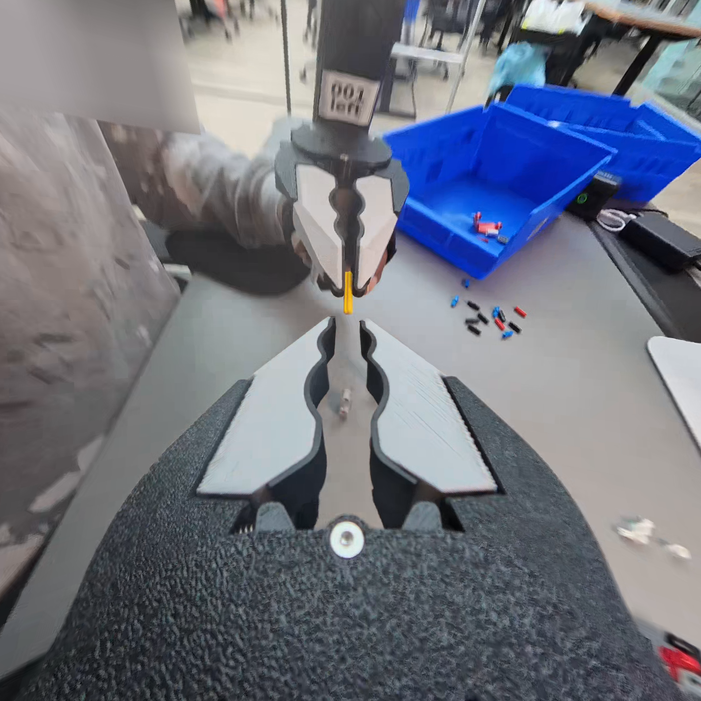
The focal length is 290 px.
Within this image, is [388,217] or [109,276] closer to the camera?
[388,217]

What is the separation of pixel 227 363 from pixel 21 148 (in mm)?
185

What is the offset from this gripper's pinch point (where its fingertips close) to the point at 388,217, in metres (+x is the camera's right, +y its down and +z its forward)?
(0.023, -0.066, 0.025)

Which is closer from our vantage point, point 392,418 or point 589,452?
point 392,418

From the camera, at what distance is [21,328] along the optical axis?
16.9cm

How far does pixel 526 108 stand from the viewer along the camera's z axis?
2.000 ft

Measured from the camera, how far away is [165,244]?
35.6 cm

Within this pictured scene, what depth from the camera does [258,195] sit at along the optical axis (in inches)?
12.07

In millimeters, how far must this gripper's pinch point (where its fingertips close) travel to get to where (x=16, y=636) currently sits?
260

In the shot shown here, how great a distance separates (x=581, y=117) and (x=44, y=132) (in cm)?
87.8

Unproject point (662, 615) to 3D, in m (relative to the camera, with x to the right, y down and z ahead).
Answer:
(0.213, 0.180, 0.200)

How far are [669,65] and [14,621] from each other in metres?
6.97

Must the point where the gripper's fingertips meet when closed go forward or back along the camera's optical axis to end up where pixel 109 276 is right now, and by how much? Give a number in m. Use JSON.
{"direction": "forward", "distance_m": 0.074}

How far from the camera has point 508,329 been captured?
0.34 m

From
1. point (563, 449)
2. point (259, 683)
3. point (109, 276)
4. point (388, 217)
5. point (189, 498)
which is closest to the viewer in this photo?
point (259, 683)

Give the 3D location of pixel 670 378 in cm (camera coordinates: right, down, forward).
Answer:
(34.7, 3.0, 31.9)

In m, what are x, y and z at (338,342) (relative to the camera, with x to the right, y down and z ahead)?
(-0.013, -0.008, 0.310)

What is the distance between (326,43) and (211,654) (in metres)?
0.26

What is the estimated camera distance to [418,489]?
0.214ft

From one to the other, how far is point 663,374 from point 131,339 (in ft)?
1.74

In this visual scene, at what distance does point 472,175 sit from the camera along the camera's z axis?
558mm

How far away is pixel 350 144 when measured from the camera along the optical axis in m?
0.21

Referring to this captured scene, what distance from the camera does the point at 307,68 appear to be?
2894mm

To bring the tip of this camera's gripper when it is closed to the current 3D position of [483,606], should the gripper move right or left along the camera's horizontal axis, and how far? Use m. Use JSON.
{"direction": "right", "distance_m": 0.020}

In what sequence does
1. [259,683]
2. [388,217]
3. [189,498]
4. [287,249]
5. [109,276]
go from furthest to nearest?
1. [287,249]
2. [109,276]
3. [388,217]
4. [189,498]
5. [259,683]

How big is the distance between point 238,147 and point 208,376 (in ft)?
7.65

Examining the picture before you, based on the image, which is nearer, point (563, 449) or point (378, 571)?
point (378, 571)
